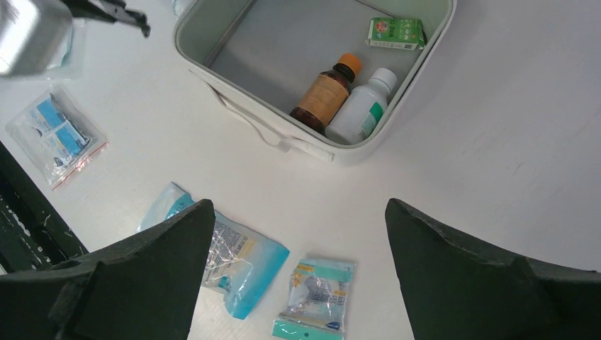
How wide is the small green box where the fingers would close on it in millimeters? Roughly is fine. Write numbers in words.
Thirty-seven millimetres.
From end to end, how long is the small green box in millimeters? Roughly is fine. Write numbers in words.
Seventy-one millimetres.
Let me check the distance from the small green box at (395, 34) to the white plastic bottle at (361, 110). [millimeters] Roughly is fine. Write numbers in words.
One hundred eighteen millimetres.
